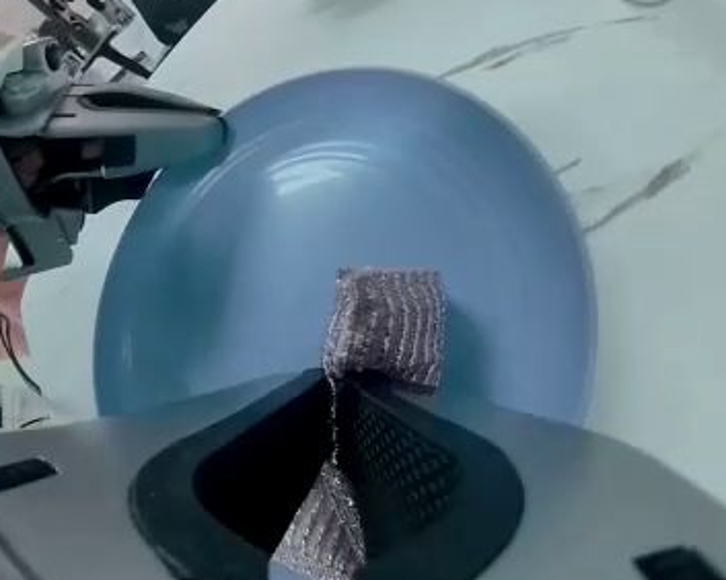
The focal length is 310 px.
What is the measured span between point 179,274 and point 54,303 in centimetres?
22.9

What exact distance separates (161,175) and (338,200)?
0.425 ft

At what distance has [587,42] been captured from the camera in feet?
0.426

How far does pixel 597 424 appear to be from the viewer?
108 mm

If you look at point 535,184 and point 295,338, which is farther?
point 295,338

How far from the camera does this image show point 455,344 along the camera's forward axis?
130 millimetres

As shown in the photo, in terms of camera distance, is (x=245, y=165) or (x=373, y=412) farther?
(x=245, y=165)

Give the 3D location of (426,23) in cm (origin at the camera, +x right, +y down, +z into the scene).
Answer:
(5.1, -18.9, 17.0)

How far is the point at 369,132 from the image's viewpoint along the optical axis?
0.152 meters

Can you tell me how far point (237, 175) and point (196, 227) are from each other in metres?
0.046

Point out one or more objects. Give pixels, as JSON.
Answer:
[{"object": "silvery pink mesh scrubber", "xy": [387, 325]}]

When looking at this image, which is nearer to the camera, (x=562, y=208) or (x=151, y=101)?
(x=562, y=208)

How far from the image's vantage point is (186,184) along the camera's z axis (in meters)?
0.181

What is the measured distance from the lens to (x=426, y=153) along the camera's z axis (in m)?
0.140

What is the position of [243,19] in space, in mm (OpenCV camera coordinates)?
(-139, -314, 259)

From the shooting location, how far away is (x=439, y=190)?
141mm

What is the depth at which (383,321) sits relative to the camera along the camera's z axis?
113mm

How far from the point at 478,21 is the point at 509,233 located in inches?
6.33
